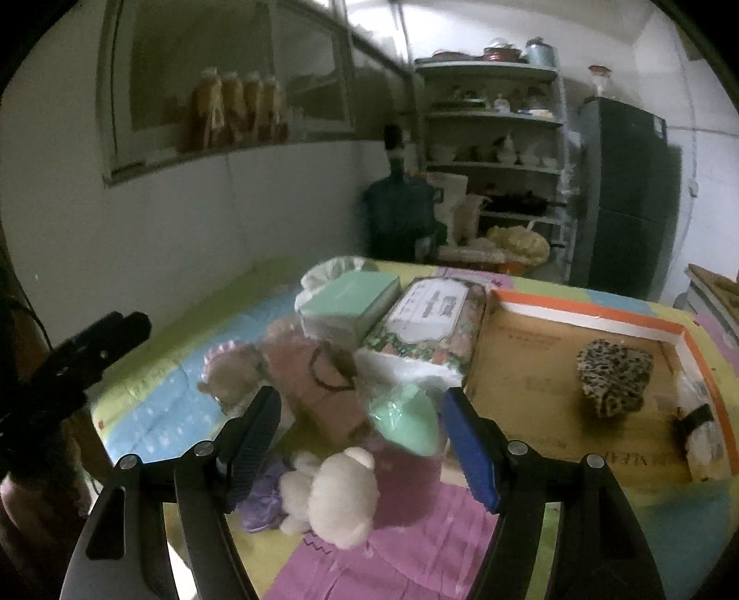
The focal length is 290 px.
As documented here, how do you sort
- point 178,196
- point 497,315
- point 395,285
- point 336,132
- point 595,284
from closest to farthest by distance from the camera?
point 395,285 < point 497,315 < point 178,196 < point 336,132 < point 595,284

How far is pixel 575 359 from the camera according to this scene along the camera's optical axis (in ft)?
0.745

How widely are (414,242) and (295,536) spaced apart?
38.07 inches

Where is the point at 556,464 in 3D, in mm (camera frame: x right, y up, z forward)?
(59, -46, 64)

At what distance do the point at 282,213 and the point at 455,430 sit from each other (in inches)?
25.60

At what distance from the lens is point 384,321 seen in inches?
9.26

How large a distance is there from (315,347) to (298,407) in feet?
0.175

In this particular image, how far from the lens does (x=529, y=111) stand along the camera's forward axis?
1269 millimetres

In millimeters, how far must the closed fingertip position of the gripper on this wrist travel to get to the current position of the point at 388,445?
90

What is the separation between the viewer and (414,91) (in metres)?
1.561

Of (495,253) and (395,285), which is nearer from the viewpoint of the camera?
(395,285)

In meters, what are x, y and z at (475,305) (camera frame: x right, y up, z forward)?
(0.101, 0.009, 0.246)

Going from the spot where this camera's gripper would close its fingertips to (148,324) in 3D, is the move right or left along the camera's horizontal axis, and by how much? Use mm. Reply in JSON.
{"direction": "left", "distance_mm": 131}

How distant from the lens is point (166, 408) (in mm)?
243

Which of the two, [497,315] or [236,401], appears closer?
[236,401]

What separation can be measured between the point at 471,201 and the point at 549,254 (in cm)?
45.9

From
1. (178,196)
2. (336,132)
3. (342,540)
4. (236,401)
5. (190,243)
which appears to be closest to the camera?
(342,540)

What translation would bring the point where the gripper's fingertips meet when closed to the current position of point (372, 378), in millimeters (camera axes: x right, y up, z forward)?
(5, -13, 91)

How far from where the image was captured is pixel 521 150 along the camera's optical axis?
4.796ft

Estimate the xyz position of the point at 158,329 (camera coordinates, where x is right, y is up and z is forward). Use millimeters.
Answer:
(-340, -24, 381)

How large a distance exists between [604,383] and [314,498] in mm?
221

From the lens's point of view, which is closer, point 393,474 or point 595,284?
point 393,474

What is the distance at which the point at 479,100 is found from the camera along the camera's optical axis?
132.3 cm

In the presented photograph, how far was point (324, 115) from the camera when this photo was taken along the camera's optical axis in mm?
866

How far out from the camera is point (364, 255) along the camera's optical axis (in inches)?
42.38

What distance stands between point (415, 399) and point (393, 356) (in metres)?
0.036

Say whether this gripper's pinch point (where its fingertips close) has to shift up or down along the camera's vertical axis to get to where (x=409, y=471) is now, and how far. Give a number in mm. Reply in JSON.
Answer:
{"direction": "down", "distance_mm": 71}
